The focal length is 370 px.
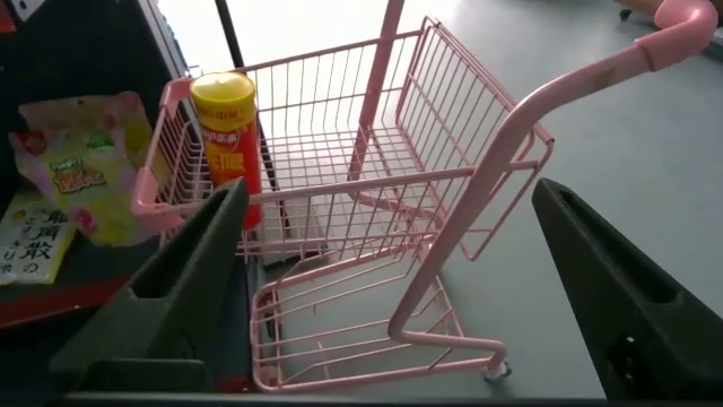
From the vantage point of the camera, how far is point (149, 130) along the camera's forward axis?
0.636 metres

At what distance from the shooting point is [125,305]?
73 millimetres

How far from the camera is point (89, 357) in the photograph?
6.3cm

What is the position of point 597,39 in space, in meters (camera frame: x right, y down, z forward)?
(1.523, -1.053, 2.332)

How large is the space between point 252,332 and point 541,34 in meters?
2.532

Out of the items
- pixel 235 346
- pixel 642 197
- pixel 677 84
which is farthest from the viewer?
pixel 677 84

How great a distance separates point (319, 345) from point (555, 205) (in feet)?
3.150

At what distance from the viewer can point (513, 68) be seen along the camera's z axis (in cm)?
214.4

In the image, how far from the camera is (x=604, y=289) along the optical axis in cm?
8.3

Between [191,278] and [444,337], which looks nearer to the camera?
[191,278]

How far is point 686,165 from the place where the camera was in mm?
1538

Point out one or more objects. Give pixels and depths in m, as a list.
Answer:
- pink cart (600, 74): 0.332 m

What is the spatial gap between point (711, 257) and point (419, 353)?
1100 millimetres

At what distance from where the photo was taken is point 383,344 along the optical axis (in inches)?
39.03

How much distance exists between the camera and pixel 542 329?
1.059 meters

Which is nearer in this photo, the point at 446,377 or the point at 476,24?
the point at 446,377

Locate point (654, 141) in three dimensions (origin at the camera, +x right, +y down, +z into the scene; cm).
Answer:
(133.3, -28.0, 164.5)

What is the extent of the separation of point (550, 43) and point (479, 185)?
2.428 m
